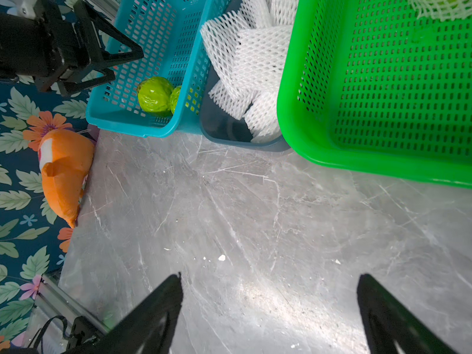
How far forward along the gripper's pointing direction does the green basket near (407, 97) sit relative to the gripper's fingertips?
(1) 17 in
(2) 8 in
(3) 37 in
(2) 8 in
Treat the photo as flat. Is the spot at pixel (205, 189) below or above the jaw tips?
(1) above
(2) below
(1) above
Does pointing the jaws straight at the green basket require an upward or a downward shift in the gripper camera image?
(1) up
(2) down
(1) up
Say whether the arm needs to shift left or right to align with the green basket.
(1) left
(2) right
(2) right
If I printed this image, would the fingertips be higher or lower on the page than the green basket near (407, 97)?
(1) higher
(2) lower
(2) lower
